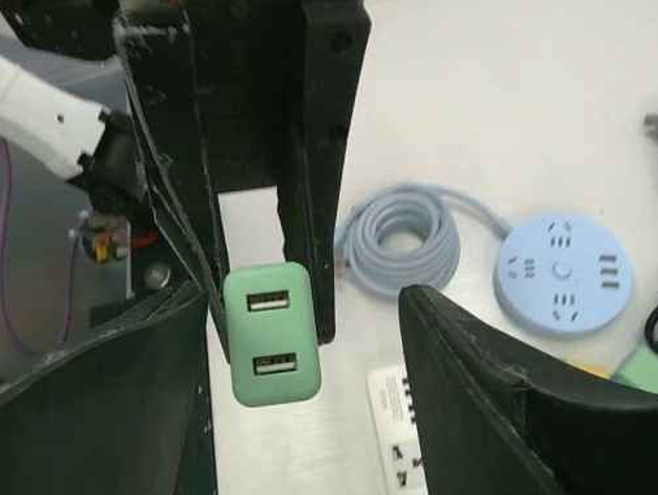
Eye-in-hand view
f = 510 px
direct distance the surface at (33, 486)–the surface at (26, 52) = 81.1 centimeters.
the surface at (33, 486) observed depth = 6.1 centimeters.
range to the surface at (219, 236) = 18.0 centimeters.
farther of the surface at (26, 52) and the surface at (493, 477) = The surface at (26, 52).
lens-to-surface at (68, 271) distance = 58.9 centimeters.
the surface at (299, 95) depth (from camera) = 17.1 centimeters.
estimated depth of the surface at (176, 231) = 21.2 centimeters.
